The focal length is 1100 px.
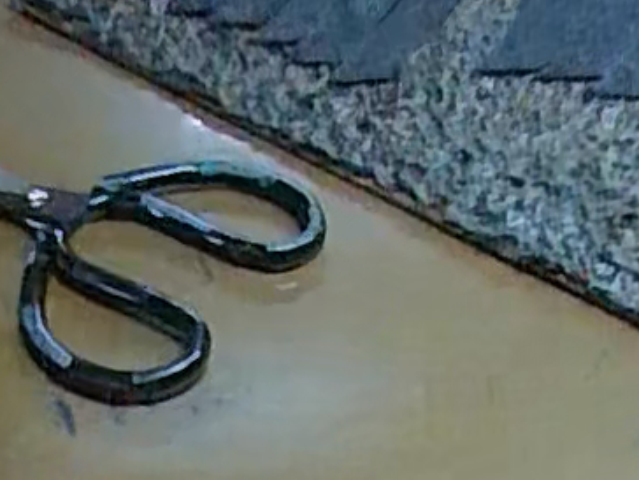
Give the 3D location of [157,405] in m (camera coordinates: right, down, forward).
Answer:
(-0.057, 0.058, 0.384)

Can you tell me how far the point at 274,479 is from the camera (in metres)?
0.359

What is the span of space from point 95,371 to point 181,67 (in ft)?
0.651

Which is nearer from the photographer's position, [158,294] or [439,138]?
[158,294]

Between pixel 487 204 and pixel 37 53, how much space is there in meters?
0.266

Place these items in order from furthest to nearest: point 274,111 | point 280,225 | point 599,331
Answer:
point 274,111
point 280,225
point 599,331

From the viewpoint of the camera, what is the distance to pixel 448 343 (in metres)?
0.399

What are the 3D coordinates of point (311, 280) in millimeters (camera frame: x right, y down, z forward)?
(-3, 16, 433)

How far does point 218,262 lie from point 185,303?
0.092 feet

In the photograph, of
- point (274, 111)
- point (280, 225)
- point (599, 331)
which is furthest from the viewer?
point (274, 111)

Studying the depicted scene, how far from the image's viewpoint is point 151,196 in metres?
0.465

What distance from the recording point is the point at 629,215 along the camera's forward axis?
0.432 metres

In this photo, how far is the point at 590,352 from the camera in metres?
0.397

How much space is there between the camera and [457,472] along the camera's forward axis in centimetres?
35.7

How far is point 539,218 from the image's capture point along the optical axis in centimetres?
44.1

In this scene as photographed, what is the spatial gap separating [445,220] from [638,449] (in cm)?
12.7

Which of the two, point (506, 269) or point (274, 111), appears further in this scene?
point (274, 111)

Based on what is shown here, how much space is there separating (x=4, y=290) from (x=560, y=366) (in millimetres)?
214

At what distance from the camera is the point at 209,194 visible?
1.545ft

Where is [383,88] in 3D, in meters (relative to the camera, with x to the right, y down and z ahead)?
(0.028, -0.067, 0.492)

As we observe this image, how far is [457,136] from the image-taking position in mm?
473

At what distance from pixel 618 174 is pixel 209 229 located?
6.51 inches

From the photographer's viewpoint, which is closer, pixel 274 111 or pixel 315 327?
pixel 315 327
